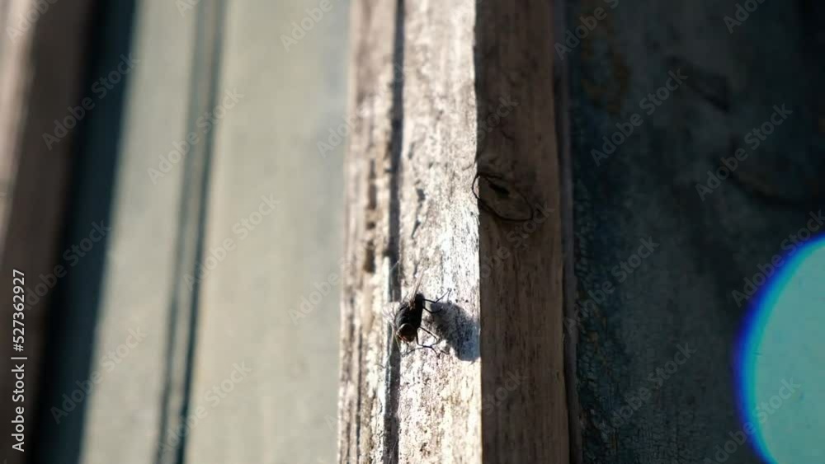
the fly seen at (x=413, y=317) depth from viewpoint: 149 mm
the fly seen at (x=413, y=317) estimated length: 10 mm
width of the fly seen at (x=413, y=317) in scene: 6 mm
